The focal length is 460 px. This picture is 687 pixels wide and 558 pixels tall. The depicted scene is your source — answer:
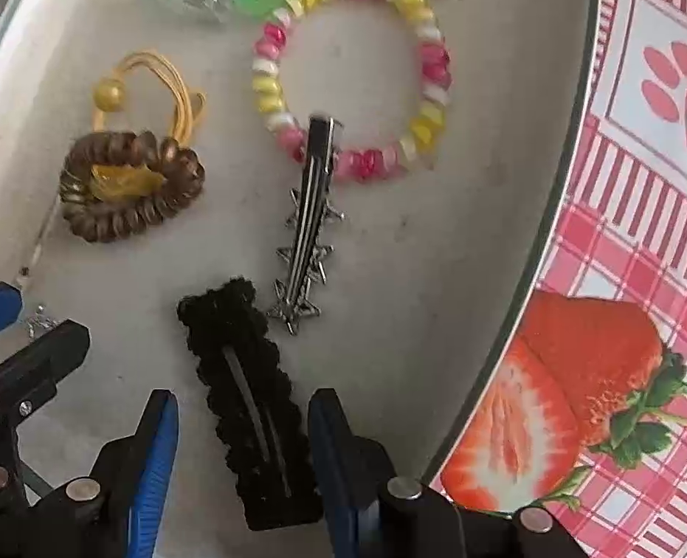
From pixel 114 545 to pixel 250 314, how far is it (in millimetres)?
82

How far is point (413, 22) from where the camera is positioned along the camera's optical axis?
0.125 metres

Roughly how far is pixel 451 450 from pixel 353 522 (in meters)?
0.039

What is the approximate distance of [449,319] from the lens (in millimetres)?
129

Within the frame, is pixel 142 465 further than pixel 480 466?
No

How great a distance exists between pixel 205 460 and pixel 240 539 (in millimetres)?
32

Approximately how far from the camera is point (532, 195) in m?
0.123

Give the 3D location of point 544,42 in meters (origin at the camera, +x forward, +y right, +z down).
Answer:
(0.122, 0.069, -0.074)

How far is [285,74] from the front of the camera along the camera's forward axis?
0.444 ft

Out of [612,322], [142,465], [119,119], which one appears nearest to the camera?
[142,465]

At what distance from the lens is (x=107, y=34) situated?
0.494ft

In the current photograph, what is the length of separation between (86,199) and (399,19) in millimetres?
123

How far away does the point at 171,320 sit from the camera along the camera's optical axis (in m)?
0.143

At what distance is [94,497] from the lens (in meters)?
0.066

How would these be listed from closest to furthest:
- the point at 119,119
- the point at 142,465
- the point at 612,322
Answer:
the point at 142,465 → the point at 612,322 → the point at 119,119

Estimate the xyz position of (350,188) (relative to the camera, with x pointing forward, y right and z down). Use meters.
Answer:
(0.133, 0.002, -0.027)

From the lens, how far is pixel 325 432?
0.097 metres

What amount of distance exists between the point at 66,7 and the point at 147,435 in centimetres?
19.1

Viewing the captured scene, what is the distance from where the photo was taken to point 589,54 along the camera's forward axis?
0.094 m

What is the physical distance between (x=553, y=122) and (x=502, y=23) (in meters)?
0.036

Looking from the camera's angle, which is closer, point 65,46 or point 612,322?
point 612,322

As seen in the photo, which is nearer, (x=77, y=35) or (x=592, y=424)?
(x=592, y=424)

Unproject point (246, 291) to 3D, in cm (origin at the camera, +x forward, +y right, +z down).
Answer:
(13.4, -2.9, 0.4)
